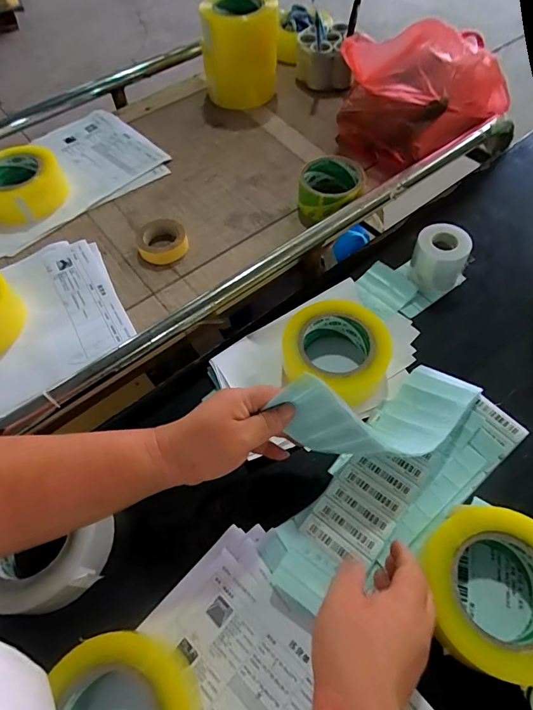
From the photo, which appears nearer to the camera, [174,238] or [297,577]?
[297,577]

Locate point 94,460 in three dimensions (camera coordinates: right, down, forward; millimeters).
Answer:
(-136, 84, 335)

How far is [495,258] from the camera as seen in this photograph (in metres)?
0.616

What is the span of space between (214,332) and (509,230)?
0.470 m

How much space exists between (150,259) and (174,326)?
6.15 inches

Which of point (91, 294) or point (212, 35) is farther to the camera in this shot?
point (212, 35)

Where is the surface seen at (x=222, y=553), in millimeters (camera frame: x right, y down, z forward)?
(-44, 200, 427)

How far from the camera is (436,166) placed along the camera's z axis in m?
0.644

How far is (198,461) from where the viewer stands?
34.3cm

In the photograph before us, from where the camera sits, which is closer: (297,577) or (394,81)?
(297,577)

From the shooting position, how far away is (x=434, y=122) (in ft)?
1.981

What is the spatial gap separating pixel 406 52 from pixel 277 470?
596mm

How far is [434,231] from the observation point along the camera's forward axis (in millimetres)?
561

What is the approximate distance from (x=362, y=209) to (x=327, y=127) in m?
0.262

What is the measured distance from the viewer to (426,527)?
42.4cm

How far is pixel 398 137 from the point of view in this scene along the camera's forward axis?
0.654m

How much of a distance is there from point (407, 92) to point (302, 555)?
2.178 feet

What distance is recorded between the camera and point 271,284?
0.623 meters

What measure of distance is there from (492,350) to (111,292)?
49.9 centimetres

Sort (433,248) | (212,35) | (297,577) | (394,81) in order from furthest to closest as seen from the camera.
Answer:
(212,35)
(394,81)
(433,248)
(297,577)

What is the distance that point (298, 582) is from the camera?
395 millimetres

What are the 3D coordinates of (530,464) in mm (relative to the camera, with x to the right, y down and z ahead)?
(284, 118, 455)

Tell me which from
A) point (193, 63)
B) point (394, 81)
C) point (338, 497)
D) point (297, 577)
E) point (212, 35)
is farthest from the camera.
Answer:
point (193, 63)
